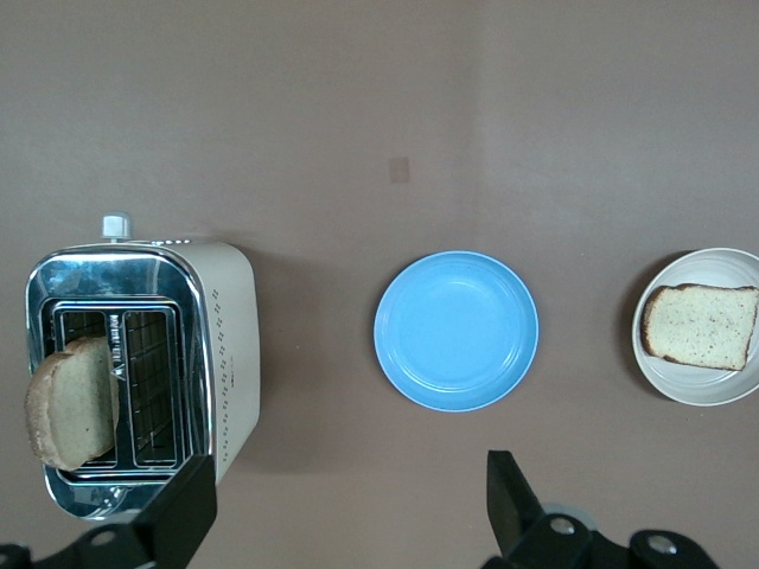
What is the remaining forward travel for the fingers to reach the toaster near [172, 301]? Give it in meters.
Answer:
Roughly 0.221 meters ahead of the tips.
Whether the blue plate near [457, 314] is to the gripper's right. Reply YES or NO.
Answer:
YES
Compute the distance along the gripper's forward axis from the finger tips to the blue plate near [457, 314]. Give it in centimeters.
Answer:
The blue plate near [457, 314] is 40.2 centimeters ahead.
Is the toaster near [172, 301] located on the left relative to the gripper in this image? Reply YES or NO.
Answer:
YES
